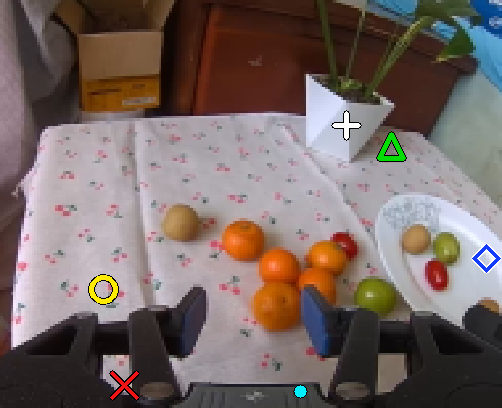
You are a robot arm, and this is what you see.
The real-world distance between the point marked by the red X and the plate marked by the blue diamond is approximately 37.4 centimetres.
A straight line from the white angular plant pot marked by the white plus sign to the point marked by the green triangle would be 15.6 centimetres long.
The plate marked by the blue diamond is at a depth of 30.8 centimetres.
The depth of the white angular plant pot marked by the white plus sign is 35.7 centimetres.
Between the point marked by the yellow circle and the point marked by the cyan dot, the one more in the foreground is the point marked by the cyan dot.
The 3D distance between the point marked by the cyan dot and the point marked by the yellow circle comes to 17.8 centimetres.
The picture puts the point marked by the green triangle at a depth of 47.1 centimetres.
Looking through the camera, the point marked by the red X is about 15.7 centimetres away.
